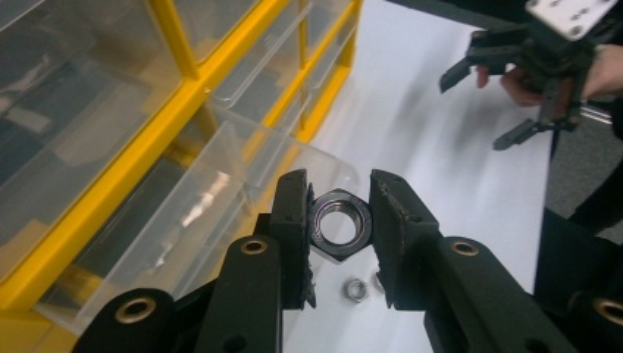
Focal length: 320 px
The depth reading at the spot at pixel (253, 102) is 9 inches.
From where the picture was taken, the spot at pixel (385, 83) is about 18 inches away.
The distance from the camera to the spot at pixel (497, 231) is 14 inches.
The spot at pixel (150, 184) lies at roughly 10 inches from the camera.
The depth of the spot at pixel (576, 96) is 12 inches.
